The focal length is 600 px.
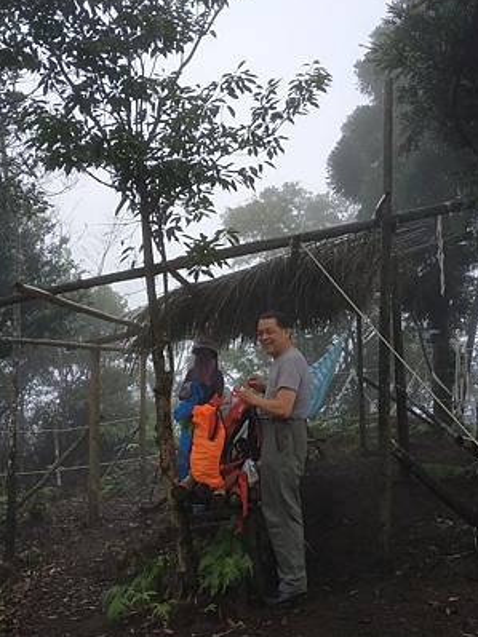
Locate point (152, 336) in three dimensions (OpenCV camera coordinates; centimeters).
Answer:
(-61, 12, 425)

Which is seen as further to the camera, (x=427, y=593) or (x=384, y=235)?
(x=384, y=235)

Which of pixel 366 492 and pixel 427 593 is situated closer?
pixel 427 593

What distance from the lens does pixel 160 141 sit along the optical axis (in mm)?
4122

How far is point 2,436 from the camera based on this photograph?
41.6 ft

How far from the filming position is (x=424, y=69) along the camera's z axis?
5.31 metres

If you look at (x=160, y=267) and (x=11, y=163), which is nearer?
(x=160, y=267)

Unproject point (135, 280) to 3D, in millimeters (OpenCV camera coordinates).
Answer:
(-913, -338, 5285)

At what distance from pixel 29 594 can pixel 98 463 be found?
2.47 m

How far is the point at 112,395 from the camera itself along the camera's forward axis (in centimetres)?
1532

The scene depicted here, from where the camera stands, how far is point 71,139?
397 centimetres

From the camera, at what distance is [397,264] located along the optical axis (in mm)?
5594

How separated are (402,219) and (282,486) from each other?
225 cm

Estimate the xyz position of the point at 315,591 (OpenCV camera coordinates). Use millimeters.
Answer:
(516, 1838, 4073)

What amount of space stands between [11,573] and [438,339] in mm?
6627

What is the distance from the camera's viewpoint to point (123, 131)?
3916 millimetres

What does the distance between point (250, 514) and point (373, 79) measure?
15288mm

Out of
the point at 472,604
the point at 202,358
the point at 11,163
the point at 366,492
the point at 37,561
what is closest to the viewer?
the point at 472,604

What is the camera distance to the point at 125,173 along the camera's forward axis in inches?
158

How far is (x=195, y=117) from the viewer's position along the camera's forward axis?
428 centimetres

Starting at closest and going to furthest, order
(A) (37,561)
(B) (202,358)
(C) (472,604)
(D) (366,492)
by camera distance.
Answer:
(C) (472,604) < (B) (202,358) < (D) (366,492) < (A) (37,561)

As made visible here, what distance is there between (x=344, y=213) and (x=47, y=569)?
21.9 m

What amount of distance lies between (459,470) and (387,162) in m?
3.05
